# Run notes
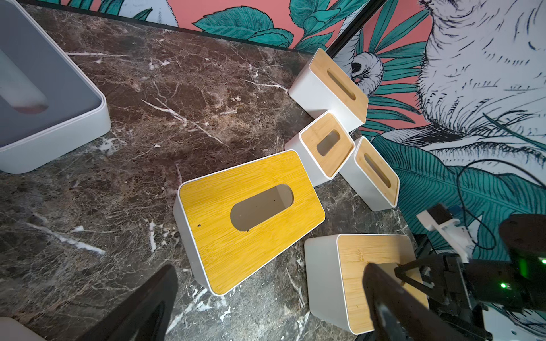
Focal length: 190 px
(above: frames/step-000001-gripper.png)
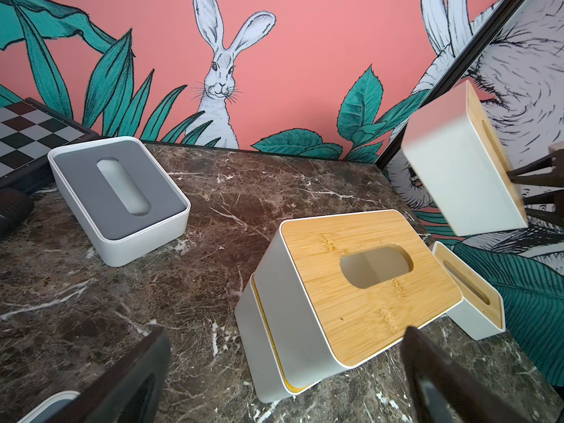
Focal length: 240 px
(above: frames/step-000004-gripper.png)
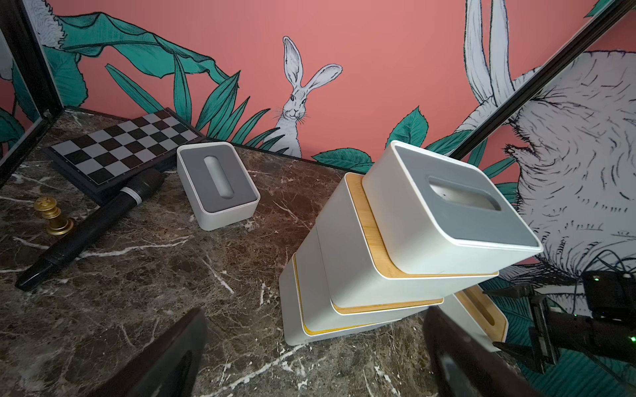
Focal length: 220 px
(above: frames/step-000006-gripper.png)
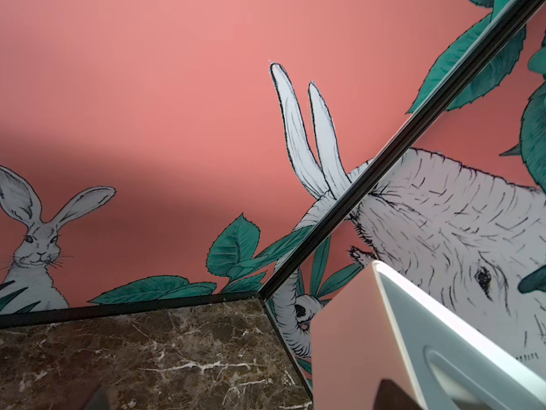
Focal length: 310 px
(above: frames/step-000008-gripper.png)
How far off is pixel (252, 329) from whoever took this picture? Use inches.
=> 32.7
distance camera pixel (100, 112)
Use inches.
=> 15.6
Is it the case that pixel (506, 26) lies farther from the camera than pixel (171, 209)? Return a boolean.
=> True
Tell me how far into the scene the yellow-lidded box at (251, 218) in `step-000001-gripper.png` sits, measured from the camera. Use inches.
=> 9.9
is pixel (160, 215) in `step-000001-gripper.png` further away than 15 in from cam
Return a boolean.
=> False
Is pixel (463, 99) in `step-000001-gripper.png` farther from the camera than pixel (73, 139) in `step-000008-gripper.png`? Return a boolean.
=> True
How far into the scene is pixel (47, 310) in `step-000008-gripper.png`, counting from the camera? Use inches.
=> 21.7
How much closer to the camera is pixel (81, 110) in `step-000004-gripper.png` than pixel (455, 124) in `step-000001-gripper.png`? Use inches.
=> 3.9
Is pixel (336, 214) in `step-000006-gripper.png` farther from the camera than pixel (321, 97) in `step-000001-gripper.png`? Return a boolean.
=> False
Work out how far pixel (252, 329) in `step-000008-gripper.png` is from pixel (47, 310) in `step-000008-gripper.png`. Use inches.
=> 19.2
